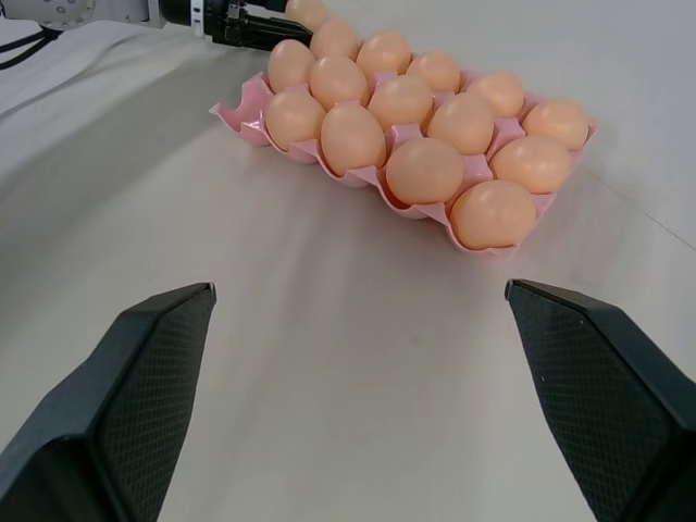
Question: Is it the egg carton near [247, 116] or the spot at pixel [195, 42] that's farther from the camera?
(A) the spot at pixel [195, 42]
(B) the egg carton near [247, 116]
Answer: (A) the spot at pixel [195, 42]

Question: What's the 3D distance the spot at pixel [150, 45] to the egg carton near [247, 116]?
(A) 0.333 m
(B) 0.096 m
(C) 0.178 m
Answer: (C) 0.178 m

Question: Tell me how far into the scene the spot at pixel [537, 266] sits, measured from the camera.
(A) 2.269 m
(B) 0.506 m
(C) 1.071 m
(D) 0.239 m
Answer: (D) 0.239 m

